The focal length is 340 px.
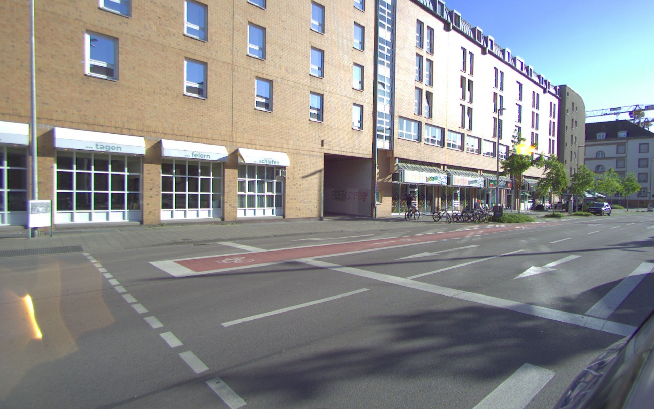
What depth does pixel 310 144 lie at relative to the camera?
2136 cm

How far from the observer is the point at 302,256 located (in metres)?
9.06

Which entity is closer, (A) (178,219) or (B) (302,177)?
(A) (178,219)

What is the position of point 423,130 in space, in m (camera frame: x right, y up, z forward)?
(8.76, 5.84, 29.43)

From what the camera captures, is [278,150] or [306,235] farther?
[278,150]

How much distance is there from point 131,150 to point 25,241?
5.23m

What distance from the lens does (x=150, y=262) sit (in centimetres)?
804

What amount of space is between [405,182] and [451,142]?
32.7 ft

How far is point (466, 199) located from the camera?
36643 millimetres

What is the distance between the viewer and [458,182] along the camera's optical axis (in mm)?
32626

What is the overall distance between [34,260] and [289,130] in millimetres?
14138

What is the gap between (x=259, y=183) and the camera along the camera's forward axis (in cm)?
1953

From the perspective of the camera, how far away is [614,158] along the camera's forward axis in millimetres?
77720

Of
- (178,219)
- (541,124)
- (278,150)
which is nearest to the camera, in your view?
(178,219)

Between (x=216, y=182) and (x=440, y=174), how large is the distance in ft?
66.9

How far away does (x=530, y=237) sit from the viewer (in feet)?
45.9

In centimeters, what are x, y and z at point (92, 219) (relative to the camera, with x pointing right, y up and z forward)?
(-966, -75, 1419)

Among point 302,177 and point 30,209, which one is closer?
point 30,209

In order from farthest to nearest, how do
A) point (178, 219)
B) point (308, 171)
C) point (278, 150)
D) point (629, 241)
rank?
point (308, 171) → point (278, 150) → point (178, 219) → point (629, 241)

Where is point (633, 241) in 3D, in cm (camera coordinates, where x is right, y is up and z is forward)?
(1168, -148, 1273)

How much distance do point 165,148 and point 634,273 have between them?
16462 millimetres

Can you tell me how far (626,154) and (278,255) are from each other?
97600 millimetres

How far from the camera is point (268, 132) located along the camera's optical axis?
763 inches
